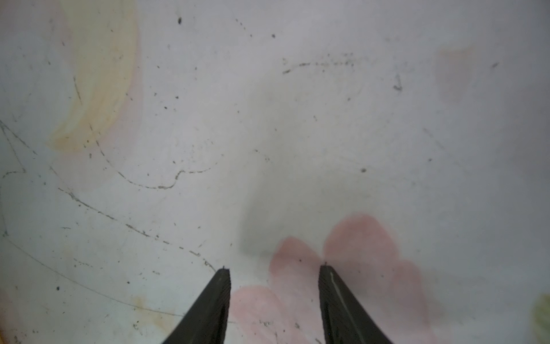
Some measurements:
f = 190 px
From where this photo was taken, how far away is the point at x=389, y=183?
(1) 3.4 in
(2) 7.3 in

1

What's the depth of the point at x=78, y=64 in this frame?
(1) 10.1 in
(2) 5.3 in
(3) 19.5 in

2

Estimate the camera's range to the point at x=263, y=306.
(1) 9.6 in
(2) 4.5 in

2

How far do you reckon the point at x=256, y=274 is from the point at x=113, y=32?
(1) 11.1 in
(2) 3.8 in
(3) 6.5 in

3

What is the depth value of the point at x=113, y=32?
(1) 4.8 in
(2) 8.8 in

1

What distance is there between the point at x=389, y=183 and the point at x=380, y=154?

0.5 in

